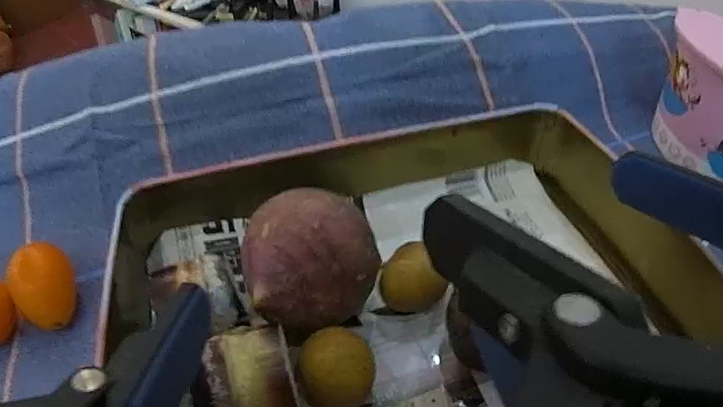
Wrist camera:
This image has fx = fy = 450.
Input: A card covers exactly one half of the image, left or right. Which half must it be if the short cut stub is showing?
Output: Right.
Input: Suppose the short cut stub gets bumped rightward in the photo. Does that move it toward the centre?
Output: Yes.
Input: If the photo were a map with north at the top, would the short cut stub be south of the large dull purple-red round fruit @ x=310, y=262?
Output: Yes.
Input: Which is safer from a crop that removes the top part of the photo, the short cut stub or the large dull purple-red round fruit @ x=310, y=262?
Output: The short cut stub.
